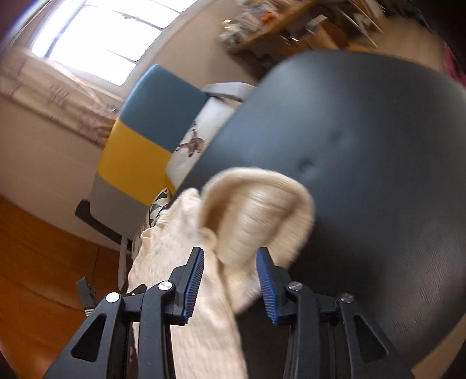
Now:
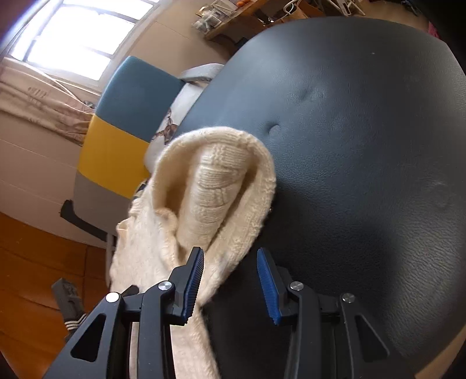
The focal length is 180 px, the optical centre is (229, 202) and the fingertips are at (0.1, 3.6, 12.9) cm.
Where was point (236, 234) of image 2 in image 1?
[276, 258]
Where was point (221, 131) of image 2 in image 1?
[274, 177]
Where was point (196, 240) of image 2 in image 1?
[236, 258]
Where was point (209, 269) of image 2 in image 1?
[247, 283]
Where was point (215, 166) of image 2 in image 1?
[267, 204]
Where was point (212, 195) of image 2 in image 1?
[260, 226]
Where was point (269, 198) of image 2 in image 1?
[308, 233]
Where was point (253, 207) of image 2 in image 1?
[292, 238]
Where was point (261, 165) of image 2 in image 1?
[302, 205]
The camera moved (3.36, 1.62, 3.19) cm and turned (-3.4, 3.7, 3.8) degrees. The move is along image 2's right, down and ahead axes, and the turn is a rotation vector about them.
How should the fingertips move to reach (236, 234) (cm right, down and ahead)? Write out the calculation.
Match in image 1: (276, 258)
Lens distortion: too large to triangulate
Depth ≈ 14.7 cm
Right of the camera = (x - centre x) · depth / focal length = (236 - 229) · 14.7 / 180 = 0.6 cm
Down from the camera = (y - centre y) · depth / focal length = (234 - 202) · 14.7 / 180 = 2.6 cm
Offset = (right, down, depth) - fingertips = (0.6, 2.6, 14.7) - (0.1, 3.6, 12.9) = (0.5, -1.0, 1.8) cm
Between the fingers? no
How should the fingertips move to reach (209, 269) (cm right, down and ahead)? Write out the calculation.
Match in image 1: (247, 283)
Lens distortion: too large to triangulate
Depth ≈ 15.7 cm
Right of the camera ≈ -1.8 cm
Down from the camera ≈ 6.2 cm
Offset = (right, down, depth) - fingertips = (-1.8, 6.2, 15.7) - (0.1, 3.6, 12.9) = (-1.9, 2.6, 2.8) cm
Between the fingers? no
